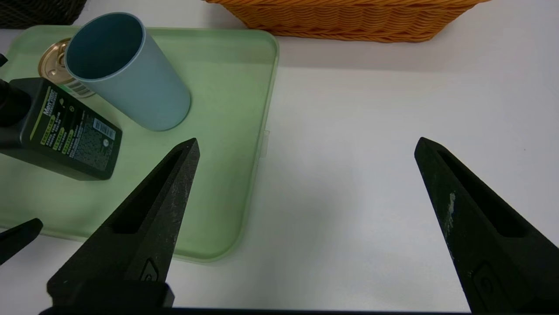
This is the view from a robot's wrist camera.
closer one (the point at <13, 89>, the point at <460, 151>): the point at <13, 89>
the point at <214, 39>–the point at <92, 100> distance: 17.0 centimetres
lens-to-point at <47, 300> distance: 27.0 centimetres
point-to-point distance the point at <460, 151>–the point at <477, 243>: 22.9 centimetres
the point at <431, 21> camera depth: 27.7 centimetres
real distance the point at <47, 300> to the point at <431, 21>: 46.2 centimetres
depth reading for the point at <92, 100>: 35.1 centimetres
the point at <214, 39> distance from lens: 35.7 centimetres
